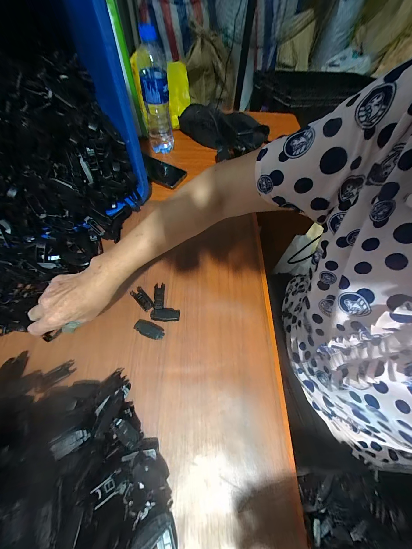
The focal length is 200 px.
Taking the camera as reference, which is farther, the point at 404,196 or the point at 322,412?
the point at 322,412

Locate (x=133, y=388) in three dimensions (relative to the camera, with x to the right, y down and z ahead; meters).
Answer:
(-0.107, 0.170, 0.299)

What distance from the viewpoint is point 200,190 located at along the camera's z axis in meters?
0.27

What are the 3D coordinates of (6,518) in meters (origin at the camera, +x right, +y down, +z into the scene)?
(-0.185, 0.226, 0.187)

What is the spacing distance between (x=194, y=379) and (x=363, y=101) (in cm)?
37.1

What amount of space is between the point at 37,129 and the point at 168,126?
329 mm

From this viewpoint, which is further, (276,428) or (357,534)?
(357,534)

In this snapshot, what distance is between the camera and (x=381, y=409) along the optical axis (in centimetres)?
22.5

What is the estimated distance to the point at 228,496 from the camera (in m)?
0.25

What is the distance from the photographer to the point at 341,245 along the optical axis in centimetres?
23.7

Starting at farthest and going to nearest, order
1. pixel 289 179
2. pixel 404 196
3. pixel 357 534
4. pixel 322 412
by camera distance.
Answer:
1. pixel 357 534
2. pixel 322 412
3. pixel 289 179
4. pixel 404 196

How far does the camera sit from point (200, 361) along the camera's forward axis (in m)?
0.32

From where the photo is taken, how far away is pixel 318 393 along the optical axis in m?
0.35

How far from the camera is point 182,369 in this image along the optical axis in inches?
12.30

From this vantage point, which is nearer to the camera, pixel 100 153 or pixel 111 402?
pixel 111 402

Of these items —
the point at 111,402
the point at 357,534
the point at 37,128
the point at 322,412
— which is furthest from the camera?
the point at 357,534

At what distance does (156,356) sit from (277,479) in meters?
0.23

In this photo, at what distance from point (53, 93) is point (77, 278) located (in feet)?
1.04

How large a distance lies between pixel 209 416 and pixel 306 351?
7.51 inches

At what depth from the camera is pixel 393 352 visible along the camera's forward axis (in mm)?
198

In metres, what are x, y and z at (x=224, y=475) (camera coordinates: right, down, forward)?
(0.024, 0.256, 0.257)

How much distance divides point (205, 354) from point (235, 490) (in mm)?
163

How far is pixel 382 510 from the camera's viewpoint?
22.32 inches
